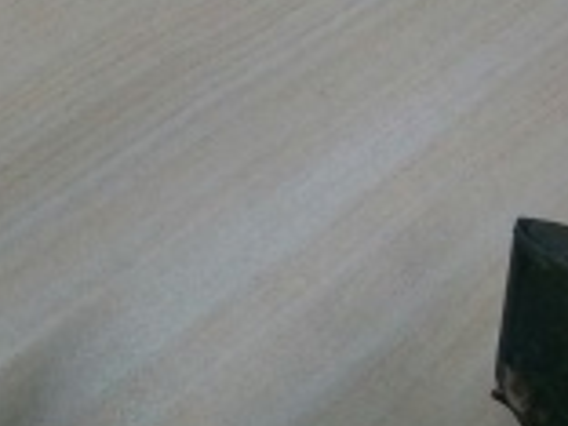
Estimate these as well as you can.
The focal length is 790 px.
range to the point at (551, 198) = 13.8 cm
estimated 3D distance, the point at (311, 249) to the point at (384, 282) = 1.2 cm
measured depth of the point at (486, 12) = 15.7 cm
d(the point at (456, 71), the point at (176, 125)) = 5.3 cm
